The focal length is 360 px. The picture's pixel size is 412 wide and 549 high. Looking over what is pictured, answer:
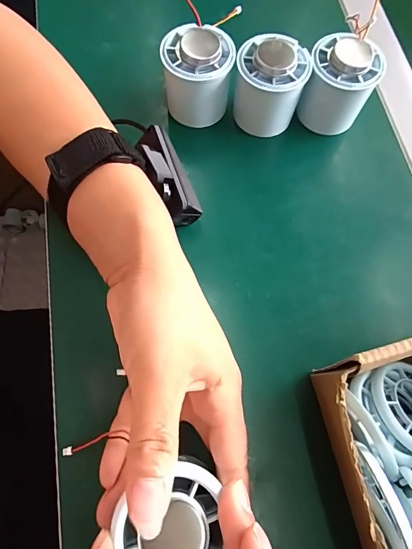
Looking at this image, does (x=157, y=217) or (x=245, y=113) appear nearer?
(x=157, y=217)

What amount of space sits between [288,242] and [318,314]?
6.0 cm

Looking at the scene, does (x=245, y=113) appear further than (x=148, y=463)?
Yes

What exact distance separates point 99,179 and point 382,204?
22.3 cm

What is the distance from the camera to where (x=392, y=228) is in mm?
284

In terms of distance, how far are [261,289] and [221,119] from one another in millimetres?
154

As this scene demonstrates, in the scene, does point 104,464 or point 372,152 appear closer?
point 104,464

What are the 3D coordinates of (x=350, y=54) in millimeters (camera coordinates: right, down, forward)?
(106, -160, 260)

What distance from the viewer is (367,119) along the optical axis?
0.303 m

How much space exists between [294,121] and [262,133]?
2.9 centimetres

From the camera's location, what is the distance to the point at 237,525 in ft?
0.501

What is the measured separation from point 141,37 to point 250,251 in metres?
0.232

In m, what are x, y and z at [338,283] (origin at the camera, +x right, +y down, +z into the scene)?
(0.098, 0.007, 0.264)

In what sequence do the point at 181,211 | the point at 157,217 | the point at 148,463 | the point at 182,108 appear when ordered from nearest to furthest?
the point at 148,463, the point at 157,217, the point at 181,211, the point at 182,108

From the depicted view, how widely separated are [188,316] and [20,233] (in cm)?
101.2

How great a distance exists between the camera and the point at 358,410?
0.186 meters

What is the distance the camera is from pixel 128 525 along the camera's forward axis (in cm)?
16.9

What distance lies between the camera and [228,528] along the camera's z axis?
15.3 centimetres

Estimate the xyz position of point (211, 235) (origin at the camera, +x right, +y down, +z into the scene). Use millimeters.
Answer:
(4, -30, 275)

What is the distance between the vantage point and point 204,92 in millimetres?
267

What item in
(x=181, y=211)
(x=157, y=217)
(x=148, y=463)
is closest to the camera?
(x=148, y=463)

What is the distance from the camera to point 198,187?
0.962 feet

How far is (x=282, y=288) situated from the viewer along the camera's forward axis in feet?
0.861
